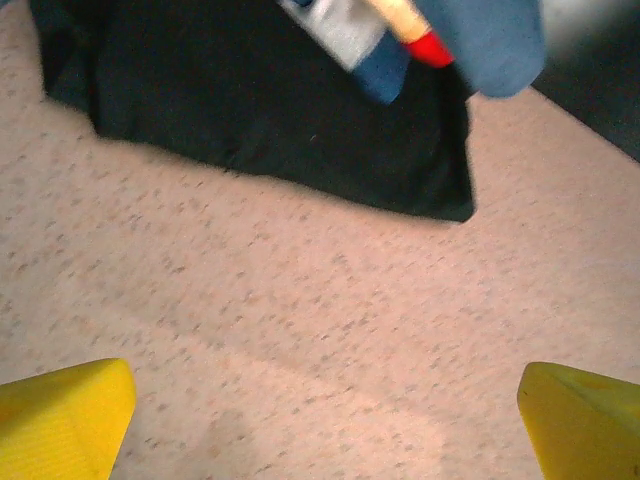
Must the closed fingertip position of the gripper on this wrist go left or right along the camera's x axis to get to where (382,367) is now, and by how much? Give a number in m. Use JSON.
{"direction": "right", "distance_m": 0.034}

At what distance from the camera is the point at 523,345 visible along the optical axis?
275 millimetres

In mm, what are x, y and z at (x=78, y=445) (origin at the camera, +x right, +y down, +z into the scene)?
(-47, 40, 75)

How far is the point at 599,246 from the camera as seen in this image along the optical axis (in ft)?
1.245

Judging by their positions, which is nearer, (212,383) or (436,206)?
(212,383)

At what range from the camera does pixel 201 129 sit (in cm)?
19.1

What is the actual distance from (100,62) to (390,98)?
0.486 feet

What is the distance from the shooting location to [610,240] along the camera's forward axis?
1.298 feet

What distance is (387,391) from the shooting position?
8.34 inches

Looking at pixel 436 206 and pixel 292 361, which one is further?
pixel 436 206

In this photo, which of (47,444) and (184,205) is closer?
(47,444)

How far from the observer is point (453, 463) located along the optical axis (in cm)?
21.2

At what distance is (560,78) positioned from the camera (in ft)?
1.443

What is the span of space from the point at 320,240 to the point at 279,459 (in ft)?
0.381

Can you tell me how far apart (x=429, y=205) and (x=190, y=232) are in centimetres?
15.1

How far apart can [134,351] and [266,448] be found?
0.072m

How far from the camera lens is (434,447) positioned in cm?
21.1

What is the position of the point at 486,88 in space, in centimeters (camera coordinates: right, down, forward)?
(9.5, -8.6, 22.0)

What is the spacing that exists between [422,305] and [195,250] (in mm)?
143

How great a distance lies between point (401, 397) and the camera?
0.704 feet

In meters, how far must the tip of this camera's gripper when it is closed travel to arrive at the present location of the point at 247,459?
0.103

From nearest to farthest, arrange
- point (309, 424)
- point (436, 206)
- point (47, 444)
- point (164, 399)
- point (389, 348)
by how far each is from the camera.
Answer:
1. point (47, 444)
2. point (164, 399)
3. point (309, 424)
4. point (389, 348)
5. point (436, 206)

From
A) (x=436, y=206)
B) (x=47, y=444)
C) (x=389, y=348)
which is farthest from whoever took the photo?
(x=436, y=206)

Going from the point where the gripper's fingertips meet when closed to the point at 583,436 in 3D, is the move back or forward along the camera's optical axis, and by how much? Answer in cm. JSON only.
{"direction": "back", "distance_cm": 2.1}

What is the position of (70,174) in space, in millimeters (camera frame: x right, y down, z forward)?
(-119, -31, 183)

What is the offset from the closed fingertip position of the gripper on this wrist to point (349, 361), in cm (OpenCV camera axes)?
(1.5, 3.1, 11.6)

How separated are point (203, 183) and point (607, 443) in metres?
0.196
